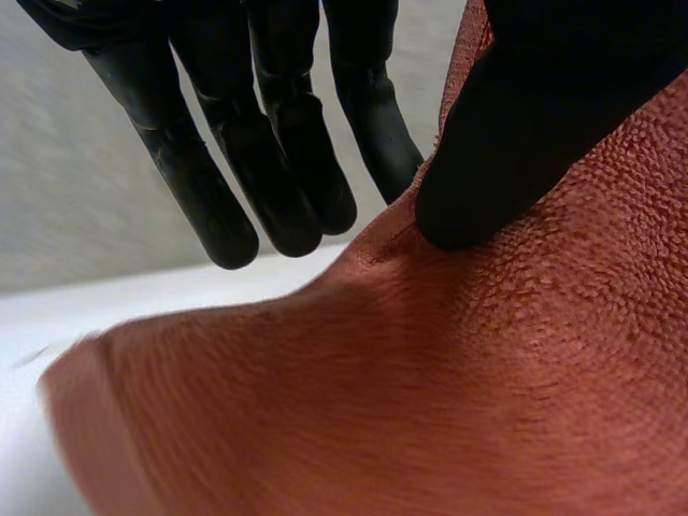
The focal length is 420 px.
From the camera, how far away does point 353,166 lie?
26.13 inches

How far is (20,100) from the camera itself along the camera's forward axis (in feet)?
1.386

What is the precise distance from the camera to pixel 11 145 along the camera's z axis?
42.2 centimetres

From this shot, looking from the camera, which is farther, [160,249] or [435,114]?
[435,114]

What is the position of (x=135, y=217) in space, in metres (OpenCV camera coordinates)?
(-0.247, -0.052, 0.495)

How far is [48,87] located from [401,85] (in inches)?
19.46

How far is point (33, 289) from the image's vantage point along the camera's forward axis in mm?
445

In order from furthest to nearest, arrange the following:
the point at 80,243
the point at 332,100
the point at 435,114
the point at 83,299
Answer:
the point at 435,114 > the point at 332,100 > the point at 80,243 > the point at 83,299

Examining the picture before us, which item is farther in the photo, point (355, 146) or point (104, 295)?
point (355, 146)

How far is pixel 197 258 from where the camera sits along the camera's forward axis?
54.1 cm

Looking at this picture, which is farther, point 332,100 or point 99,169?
point 332,100

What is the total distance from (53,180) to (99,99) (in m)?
0.102

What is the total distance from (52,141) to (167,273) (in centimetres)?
18.2

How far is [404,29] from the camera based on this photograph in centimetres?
69.1

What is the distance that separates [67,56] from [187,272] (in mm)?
260

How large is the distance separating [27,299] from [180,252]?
0.542 ft

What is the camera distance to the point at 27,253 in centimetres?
43.9

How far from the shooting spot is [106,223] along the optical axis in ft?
1.572

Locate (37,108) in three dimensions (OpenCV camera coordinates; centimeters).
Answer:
(-31.7, -15.8, 43.1)

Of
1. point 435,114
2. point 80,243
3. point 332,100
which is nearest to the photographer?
point 80,243

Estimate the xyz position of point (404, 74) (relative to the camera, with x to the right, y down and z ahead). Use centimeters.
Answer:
(9.9, -31.2, 70.2)

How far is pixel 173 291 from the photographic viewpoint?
40.6 cm

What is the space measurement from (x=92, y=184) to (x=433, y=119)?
0.549 metres
